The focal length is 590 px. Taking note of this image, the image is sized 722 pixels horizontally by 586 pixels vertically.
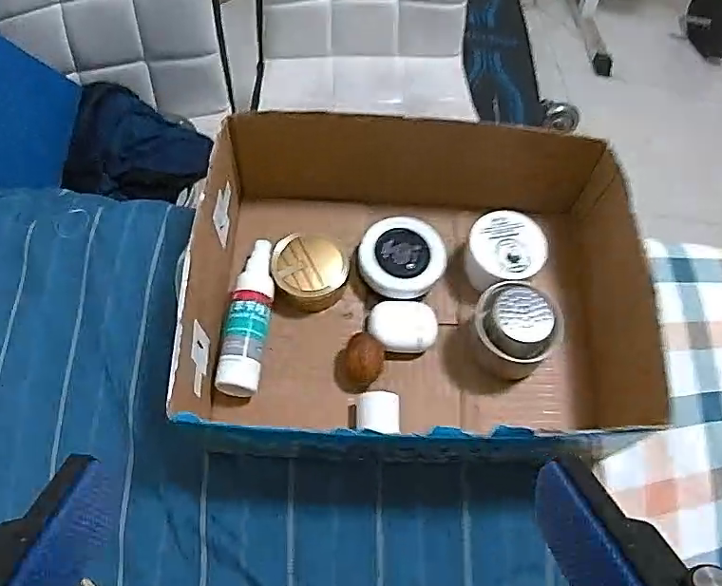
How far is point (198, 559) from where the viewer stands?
0.383 meters

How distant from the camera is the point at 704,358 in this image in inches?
19.16

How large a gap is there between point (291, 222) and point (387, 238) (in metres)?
0.092

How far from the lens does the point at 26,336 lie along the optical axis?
44.1 cm

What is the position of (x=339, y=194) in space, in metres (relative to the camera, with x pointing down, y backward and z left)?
(-0.090, -0.524, 0.019)

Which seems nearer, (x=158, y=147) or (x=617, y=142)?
(x=158, y=147)

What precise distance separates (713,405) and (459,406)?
0.255 meters

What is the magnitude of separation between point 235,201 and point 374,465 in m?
0.256

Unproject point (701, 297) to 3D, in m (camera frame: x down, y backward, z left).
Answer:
(0.005, -0.517, -0.346)

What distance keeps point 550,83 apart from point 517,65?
0.899ft

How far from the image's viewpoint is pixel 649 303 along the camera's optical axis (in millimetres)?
388

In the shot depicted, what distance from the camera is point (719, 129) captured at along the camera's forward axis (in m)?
1.678

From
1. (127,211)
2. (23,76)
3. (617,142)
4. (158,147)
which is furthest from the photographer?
(617,142)

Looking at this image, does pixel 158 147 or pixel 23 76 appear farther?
pixel 158 147

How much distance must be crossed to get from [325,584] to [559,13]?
6.819 ft

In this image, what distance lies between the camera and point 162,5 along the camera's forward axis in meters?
0.802

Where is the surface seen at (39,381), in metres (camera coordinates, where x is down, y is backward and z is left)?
(0.075, -0.428, 0.267)

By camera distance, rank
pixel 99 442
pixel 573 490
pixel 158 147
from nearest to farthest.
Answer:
1. pixel 573 490
2. pixel 99 442
3. pixel 158 147

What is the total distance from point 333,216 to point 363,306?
92 millimetres

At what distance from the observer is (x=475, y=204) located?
0.530 meters

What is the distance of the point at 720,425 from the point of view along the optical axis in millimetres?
458

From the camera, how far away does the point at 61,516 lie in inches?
3.49

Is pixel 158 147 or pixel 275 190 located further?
pixel 158 147
